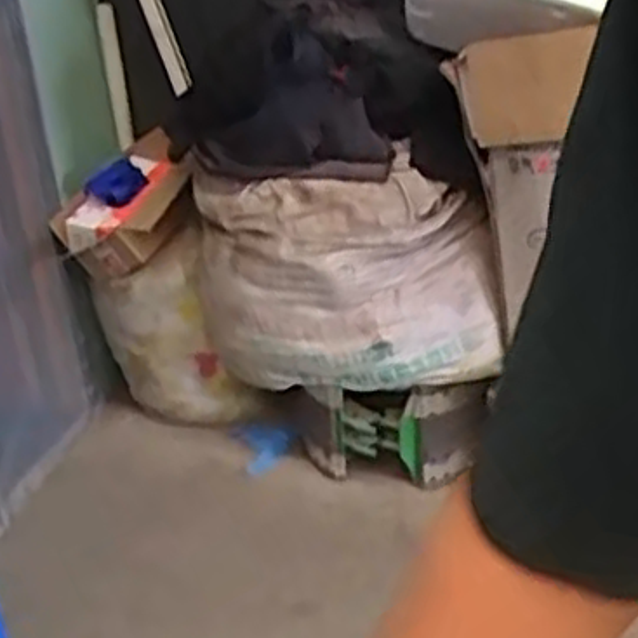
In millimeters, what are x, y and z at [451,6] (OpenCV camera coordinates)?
(191, -448, 1564)

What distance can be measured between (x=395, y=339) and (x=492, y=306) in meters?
0.172

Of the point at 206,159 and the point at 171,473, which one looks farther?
the point at 171,473

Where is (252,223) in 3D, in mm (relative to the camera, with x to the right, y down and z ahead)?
(-101, -147, 1682)

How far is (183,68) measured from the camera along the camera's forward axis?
1810 mm

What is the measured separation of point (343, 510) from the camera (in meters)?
1.803

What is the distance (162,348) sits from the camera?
1878 mm

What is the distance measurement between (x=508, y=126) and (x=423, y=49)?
0.208m

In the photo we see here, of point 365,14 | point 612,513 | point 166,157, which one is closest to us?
point 612,513

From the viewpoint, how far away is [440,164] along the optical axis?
5.548ft

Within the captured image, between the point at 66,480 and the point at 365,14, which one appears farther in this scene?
the point at 66,480

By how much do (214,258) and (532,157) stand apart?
0.536 meters

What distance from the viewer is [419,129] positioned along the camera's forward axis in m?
1.668

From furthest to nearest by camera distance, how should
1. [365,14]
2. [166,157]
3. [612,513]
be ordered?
[166,157] > [365,14] > [612,513]

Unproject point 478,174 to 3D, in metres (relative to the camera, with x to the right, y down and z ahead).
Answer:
(0.252, -0.226, 1.688)

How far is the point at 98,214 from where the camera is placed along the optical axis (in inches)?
72.20

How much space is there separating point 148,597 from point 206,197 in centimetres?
64.0

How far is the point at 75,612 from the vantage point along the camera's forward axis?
163.7cm

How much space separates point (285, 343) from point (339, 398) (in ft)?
0.464

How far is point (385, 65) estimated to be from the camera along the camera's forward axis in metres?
1.630

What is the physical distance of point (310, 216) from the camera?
65.48 inches

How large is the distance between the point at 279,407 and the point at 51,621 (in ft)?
1.840
